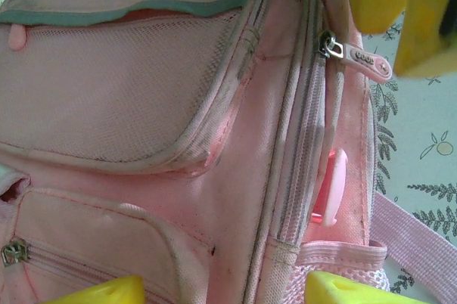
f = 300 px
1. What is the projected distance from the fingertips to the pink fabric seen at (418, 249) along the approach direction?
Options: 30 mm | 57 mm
57 mm
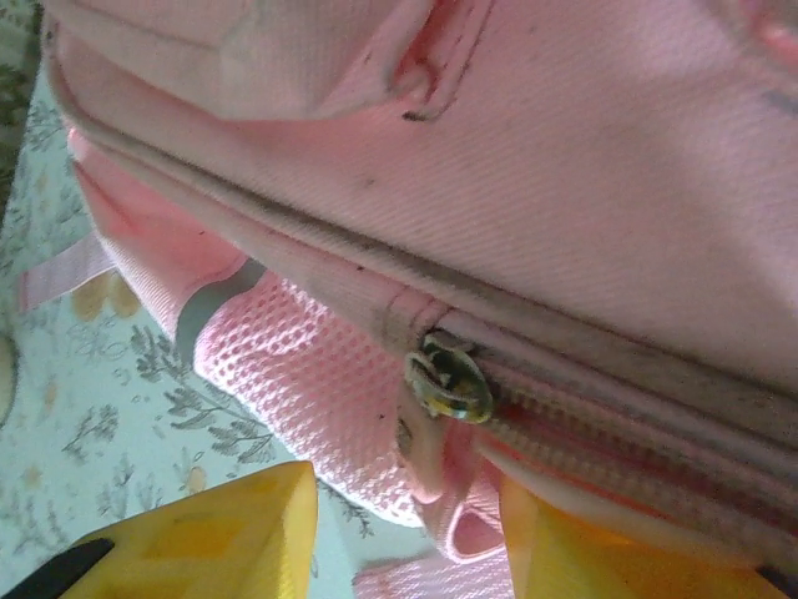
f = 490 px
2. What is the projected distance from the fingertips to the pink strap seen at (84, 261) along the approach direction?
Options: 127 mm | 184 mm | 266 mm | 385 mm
184 mm
